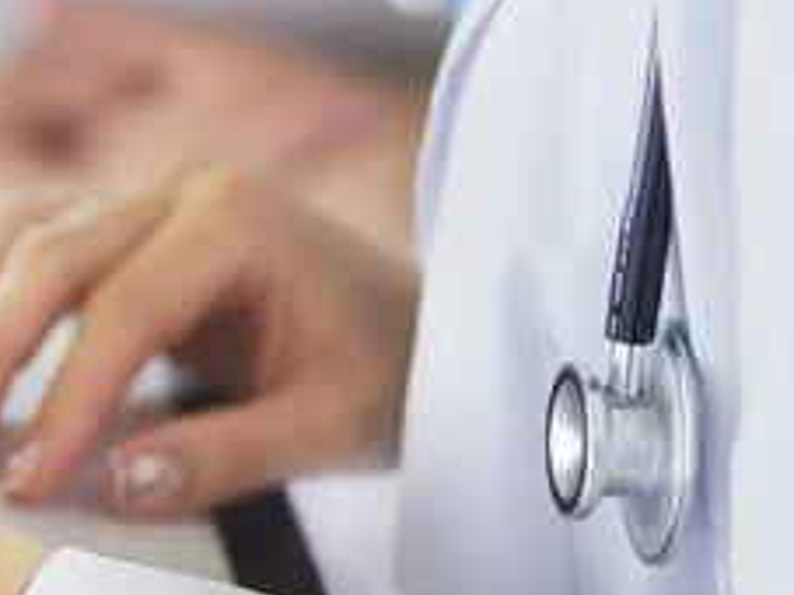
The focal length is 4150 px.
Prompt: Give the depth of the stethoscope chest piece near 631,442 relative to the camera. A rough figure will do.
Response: 809mm.

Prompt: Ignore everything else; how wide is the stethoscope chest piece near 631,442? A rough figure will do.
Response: 39mm.

